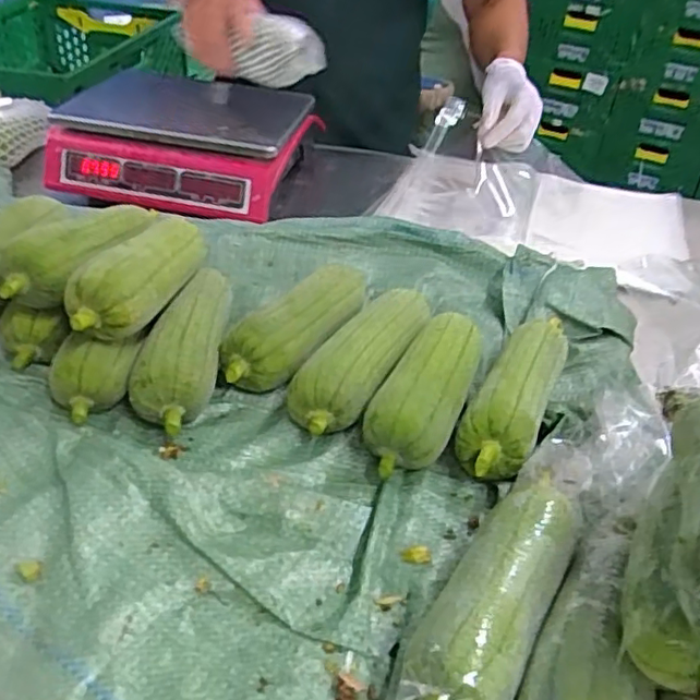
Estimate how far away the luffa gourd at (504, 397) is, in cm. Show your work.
Edge pixels: (555, 316), (475, 478)
Physical size: about 15.8 cm
Apparent size = sqrt((555 - 475)^2 + (478 - 316)^2) = 181 px
Focal length: about 680 px
Distance = focal length * physical size / apparent size = 680 * 15.8 / 181 = 59.4 cm
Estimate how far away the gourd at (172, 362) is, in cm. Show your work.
Edge pixels: (219, 271), (150, 423)
Physical size: about 15.0 cm
Apparent size = sqrt((219 - 150)^2 + (423 - 271)^2) = 167 px
Distance = focal length * physical size / apparent size = 680 * 15.0 / 167 = 61.1 cm
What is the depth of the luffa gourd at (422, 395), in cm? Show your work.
Edge pixels: (478, 327), (379, 476)
Physical size: about 15.3 cm
Apparent size = sqrt((478 - 379)^2 + (476 - 327)^2) = 179 px
Distance = focal length * physical size / apparent size = 680 * 15.3 / 179 = 58.1 cm
